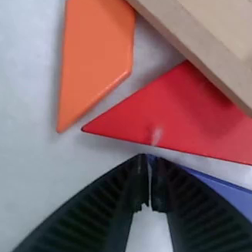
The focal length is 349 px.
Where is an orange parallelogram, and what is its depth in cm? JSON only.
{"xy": [94, 51], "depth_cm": 13.5}
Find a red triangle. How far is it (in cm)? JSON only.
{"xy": [190, 116], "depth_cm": 13.6}
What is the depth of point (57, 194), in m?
0.140
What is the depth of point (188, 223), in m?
0.097
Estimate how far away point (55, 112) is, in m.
0.142
